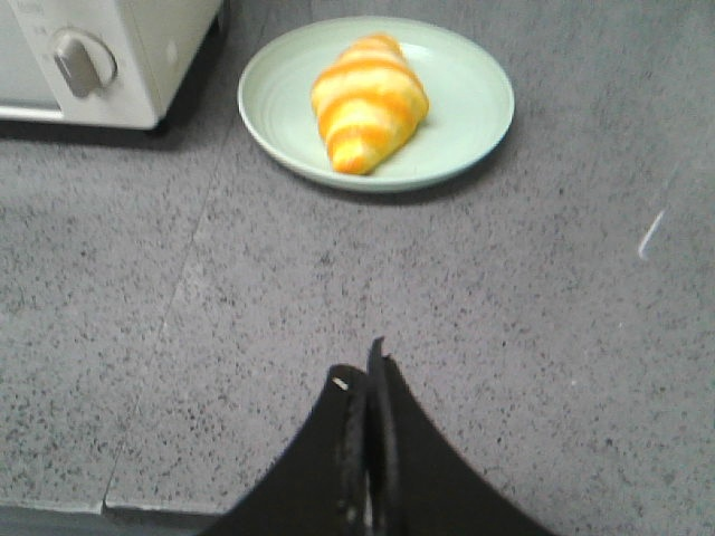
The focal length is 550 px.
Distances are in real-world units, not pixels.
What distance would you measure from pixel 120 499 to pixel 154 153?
0.233m

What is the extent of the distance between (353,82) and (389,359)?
192 mm

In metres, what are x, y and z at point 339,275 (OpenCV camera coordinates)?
(-0.009, 0.012, 0.326)

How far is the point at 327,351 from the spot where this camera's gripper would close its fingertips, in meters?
0.179

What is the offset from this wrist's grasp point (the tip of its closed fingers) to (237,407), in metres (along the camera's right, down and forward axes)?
(-0.061, 0.044, 0.158)

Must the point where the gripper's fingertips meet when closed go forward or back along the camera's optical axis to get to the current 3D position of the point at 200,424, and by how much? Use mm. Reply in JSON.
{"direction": "forward", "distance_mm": 152}

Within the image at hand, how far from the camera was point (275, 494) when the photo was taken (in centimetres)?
6.9

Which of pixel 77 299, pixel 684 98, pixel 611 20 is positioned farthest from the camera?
pixel 611 20

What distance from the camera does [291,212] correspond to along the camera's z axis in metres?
0.357

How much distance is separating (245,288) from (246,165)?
10.5cm

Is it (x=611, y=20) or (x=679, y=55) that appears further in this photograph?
(x=611, y=20)

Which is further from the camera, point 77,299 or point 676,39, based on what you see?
point 676,39

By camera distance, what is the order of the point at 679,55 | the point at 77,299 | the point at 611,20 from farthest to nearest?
the point at 611,20
the point at 679,55
the point at 77,299

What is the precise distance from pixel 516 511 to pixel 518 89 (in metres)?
0.429

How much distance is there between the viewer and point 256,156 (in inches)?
15.34

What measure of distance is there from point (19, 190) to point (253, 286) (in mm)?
178

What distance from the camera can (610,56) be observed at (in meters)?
0.479

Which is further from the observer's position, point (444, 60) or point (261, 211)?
point (444, 60)

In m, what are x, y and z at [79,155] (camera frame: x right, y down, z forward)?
(-0.191, -0.069, 0.387)

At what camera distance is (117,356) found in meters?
0.290

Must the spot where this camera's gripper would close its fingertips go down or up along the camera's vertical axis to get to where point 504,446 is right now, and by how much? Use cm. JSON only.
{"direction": "down", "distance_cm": 5.9}

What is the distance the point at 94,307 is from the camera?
12.19 inches

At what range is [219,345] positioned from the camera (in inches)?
11.64

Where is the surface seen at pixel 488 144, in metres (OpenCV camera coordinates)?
(0.089, -0.073, 0.363)

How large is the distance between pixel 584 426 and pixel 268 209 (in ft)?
0.725

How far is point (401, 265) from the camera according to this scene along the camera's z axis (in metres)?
0.331

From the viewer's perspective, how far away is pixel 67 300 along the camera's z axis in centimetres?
31.2
